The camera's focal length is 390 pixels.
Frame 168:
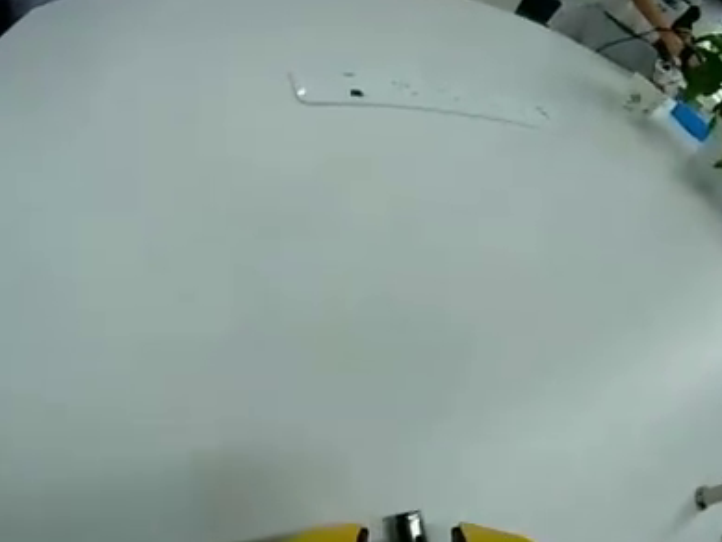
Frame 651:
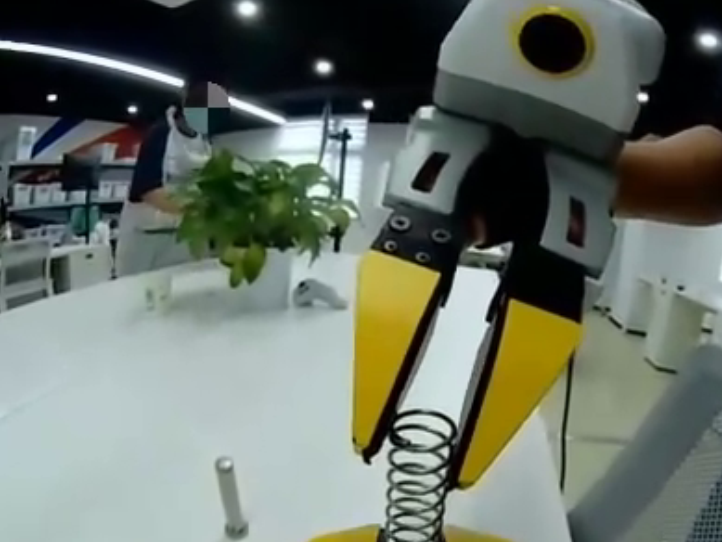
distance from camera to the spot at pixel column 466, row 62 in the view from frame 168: 41cm.
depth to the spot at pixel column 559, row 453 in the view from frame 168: 15cm.
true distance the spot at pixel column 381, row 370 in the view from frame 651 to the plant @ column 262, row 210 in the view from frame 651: 68cm.
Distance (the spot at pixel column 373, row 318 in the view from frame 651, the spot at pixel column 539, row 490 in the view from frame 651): 27cm.
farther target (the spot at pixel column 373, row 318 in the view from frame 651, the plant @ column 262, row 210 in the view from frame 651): The plant @ column 262, row 210 in the view from frame 651.
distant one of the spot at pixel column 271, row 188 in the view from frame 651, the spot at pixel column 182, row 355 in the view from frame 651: The spot at pixel column 271, row 188 in the view from frame 651.
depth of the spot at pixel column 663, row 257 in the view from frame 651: 339cm.
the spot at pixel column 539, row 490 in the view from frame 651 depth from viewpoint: 25cm.
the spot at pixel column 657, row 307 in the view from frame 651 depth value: 288cm.
